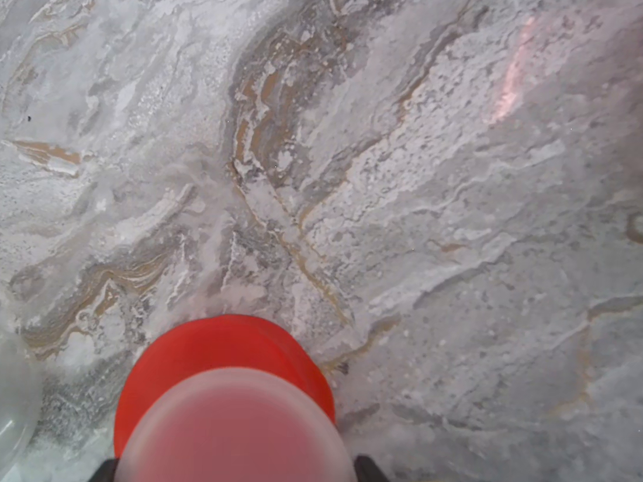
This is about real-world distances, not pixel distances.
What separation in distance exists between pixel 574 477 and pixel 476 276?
0.060 m

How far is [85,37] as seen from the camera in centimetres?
19.7

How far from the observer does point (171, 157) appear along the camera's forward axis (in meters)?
0.172

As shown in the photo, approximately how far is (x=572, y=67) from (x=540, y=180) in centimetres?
4.3

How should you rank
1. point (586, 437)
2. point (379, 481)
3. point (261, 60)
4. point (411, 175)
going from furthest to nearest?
point (261, 60), point (411, 175), point (586, 437), point (379, 481)

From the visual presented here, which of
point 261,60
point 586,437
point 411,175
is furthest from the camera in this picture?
point 261,60

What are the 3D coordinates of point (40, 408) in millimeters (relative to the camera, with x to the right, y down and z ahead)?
(-119, 67, 143)

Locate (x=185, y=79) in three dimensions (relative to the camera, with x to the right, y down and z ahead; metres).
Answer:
(-0.066, -0.073, 0.183)

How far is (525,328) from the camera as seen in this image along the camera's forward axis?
0.474 ft

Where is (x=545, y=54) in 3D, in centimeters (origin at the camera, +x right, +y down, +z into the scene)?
(7.9, -6.4, 17.1)

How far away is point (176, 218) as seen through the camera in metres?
0.163

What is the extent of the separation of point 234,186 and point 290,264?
0.041 meters

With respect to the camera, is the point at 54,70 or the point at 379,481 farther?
the point at 54,70

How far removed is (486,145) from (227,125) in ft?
0.336

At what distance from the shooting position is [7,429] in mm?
137

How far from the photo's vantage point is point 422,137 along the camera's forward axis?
0.165 metres

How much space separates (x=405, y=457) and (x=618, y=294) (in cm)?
8.1

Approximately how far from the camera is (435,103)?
16.9 cm

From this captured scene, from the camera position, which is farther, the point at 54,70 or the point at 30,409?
the point at 54,70

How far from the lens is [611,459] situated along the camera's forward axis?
133mm

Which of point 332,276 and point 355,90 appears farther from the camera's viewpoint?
point 355,90

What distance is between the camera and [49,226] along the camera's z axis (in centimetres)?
16.7

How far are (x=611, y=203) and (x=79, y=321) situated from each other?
0.662 ft
